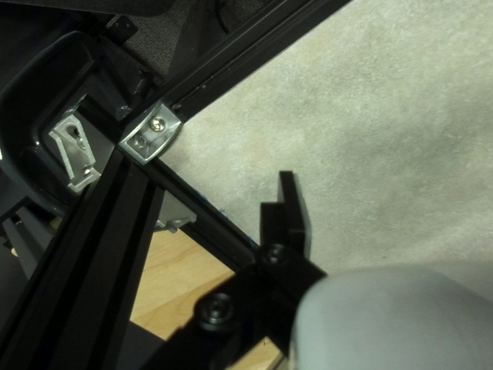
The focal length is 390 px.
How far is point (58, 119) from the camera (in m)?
0.206
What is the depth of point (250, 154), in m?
0.246
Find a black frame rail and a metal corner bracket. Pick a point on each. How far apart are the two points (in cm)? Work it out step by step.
Black frame rail: pixel (245, 51), depth ≈ 20.7 cm
Metal corner bracket: pixel (152, 132), depth ≈ 22.7 cm
Offset across the image ≈ 6.8 cm
Depth offset = 22.7 − 20.7 = 2.0 cm
Total distance = √(offset across the image² + depth offset²) = √(6.8² + 2.0²) = 7.1 cm
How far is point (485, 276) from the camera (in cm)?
7.8
